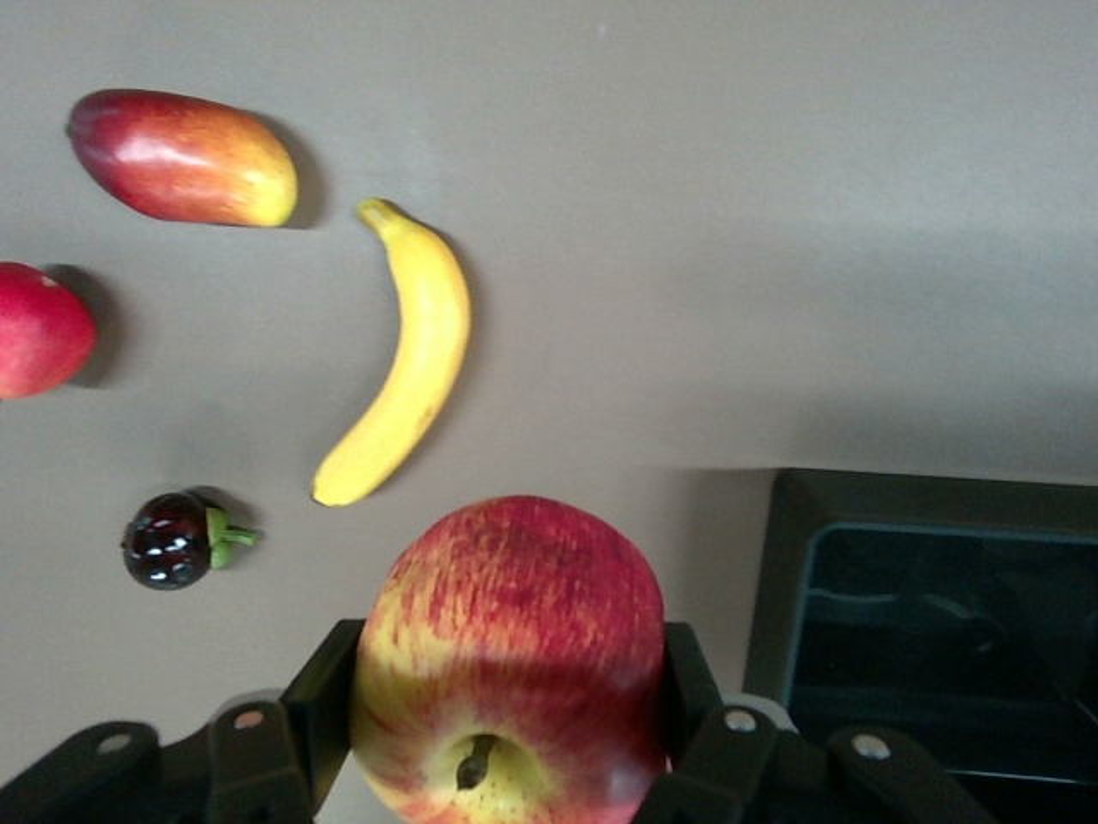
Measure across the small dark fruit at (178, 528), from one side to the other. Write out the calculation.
True size ≈ 5.7 cm
Edges: (160, 496), (204, 574)
Size in pixels = sqrt((204 - 160)^2 + (574 - 496)^2) = 90 px
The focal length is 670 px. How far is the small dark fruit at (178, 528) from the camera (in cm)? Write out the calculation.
Depth = focal length * true size / size in pixels = 670 * 5.7 / 90 = 42.4 cm
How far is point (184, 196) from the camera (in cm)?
35.2
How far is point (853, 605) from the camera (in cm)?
44.3
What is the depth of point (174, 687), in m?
0.499
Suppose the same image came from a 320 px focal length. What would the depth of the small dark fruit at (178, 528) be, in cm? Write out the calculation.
Depth = focal length * true size / size in pixels = 320 * 5.7 / 90 = 20.3 cm
